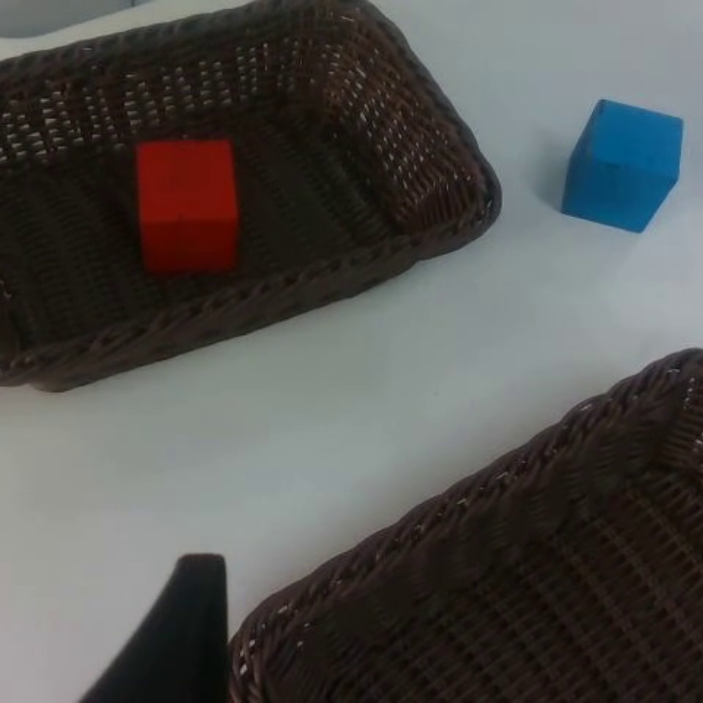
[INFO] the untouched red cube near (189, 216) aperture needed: 0.048m
